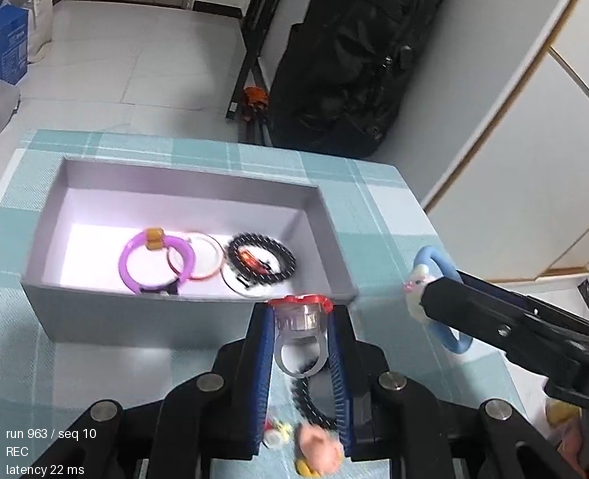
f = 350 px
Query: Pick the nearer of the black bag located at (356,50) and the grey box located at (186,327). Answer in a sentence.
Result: The grey box is closest.
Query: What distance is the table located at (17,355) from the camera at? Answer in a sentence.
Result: It's roughly 14.9cm from the lens.
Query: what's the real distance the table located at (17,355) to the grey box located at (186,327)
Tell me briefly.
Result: roughly 11.2cm
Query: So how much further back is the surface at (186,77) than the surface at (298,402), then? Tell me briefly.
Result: About 107.9cm.
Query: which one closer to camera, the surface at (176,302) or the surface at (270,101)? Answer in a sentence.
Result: The surface at (176,302) is nearer the lens.
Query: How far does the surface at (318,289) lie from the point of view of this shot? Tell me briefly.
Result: Maybe 23.3cm.
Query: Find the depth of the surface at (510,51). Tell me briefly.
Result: Approximately 33.8cm.
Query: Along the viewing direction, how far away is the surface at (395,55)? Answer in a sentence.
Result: I'd say 43.8cm.
